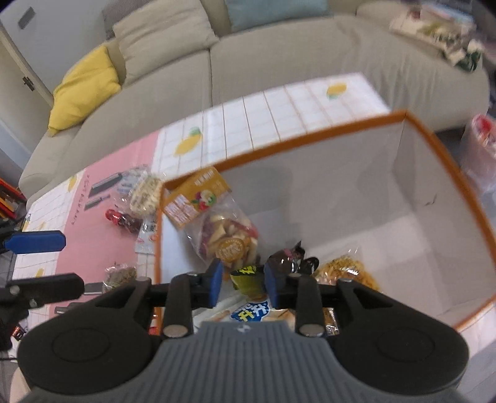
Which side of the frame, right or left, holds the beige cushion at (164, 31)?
left
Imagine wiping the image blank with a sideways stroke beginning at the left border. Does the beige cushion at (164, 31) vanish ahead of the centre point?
yes
